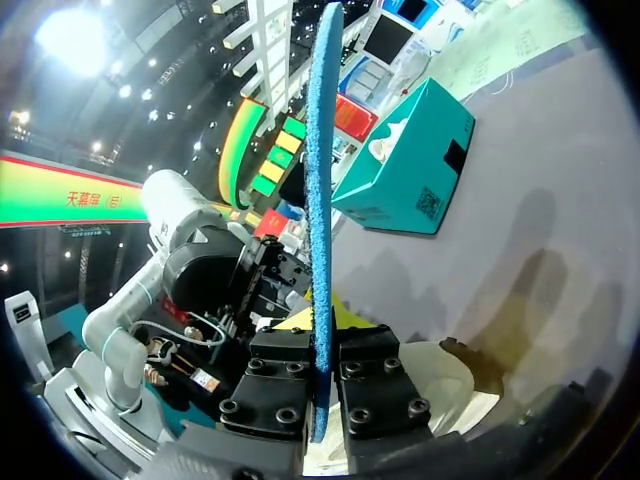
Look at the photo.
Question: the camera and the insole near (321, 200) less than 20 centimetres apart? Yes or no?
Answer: yes

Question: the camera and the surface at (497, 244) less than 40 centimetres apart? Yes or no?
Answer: yes

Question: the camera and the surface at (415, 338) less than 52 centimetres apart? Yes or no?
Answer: yes

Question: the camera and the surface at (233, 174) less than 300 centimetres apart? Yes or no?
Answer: no

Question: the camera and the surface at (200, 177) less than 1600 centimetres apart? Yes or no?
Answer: yes

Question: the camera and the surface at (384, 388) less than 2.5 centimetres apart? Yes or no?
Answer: no

